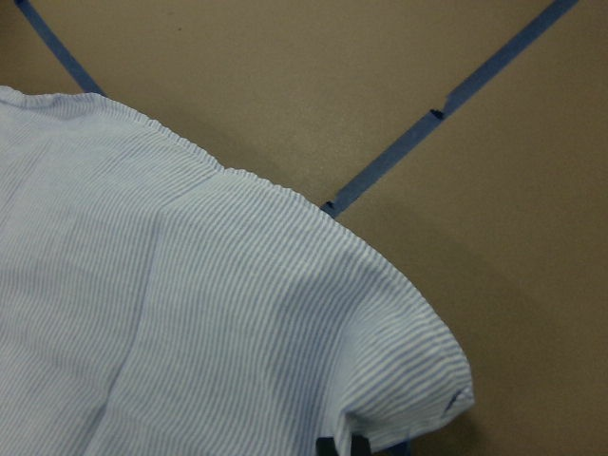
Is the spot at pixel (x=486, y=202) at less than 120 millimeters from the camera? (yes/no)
no
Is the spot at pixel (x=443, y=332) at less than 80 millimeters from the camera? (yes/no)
no
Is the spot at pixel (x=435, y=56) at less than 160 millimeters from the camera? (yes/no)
no
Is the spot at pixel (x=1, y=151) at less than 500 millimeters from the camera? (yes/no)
yes
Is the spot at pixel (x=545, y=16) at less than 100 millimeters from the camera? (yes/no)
no
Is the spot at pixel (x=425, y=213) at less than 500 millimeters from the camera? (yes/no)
yes
